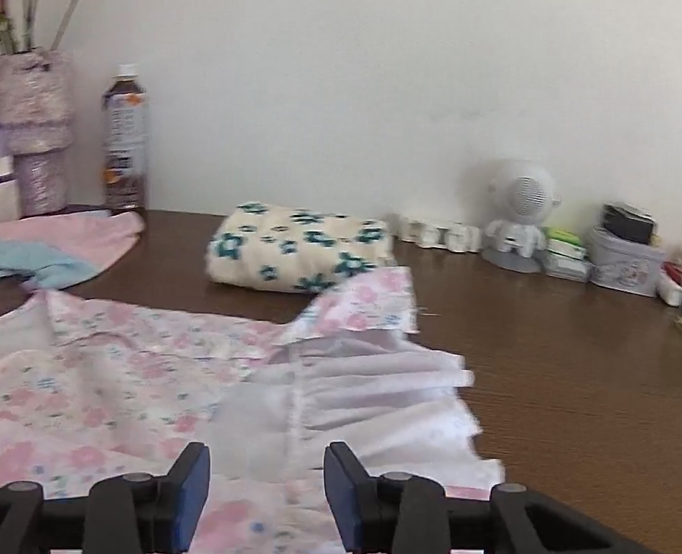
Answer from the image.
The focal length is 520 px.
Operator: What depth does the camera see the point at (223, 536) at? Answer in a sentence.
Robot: The depth of the point at (223, 536) is 194 mm.
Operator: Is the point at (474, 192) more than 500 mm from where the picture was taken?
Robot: Yep.
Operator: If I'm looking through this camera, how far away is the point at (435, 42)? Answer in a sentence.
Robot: The point at (435, 42) is at a depth of 622 mm.
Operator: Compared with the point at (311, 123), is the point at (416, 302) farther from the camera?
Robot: Nope.
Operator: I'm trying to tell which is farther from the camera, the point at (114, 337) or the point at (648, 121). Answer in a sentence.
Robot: Looking at the point at (114, 337) and the point at (648, 121), the one further back is the point at (648, 121).
